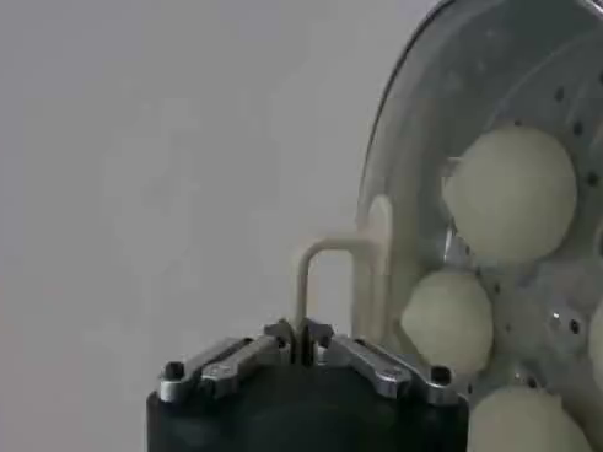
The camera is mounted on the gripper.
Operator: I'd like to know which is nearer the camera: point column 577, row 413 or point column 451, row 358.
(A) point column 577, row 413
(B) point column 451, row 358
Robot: A
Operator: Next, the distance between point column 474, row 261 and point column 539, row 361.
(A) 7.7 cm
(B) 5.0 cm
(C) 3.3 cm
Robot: A
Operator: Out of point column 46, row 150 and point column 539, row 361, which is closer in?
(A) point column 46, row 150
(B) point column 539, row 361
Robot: B
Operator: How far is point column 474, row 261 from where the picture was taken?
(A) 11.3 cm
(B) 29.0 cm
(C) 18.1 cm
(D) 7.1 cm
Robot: B
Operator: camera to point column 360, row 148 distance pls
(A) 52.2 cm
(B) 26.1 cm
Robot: A
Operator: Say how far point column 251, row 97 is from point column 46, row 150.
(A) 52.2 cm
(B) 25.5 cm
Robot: B
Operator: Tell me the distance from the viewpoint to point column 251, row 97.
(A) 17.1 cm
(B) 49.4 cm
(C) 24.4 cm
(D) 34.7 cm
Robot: B
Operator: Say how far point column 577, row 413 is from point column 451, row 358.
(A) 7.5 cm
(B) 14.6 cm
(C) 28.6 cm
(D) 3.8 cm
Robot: A
